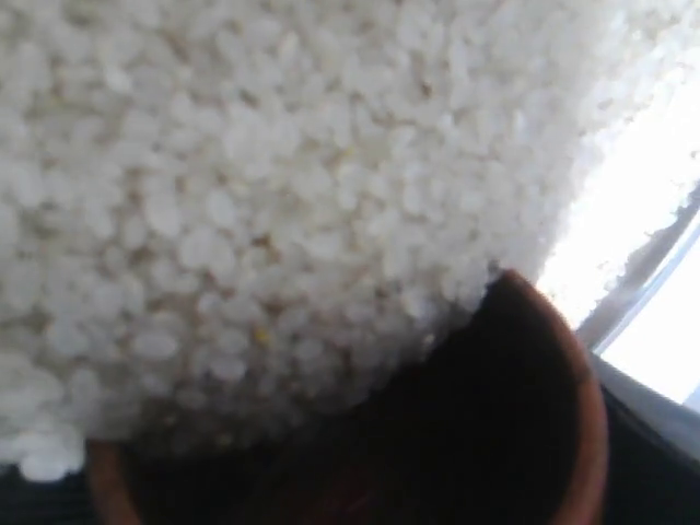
The distance from the camera to point 671,349 is 31 cm.
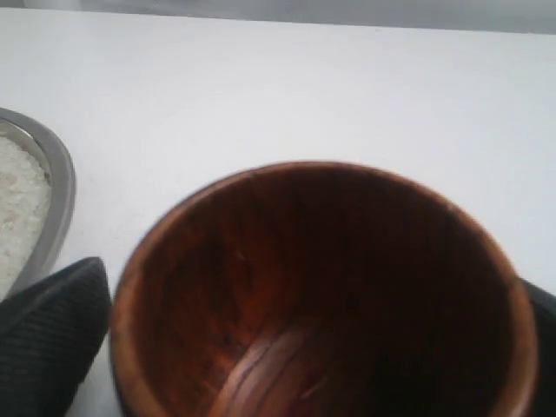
The distance from the camera to point 48,194 is 17 cm.
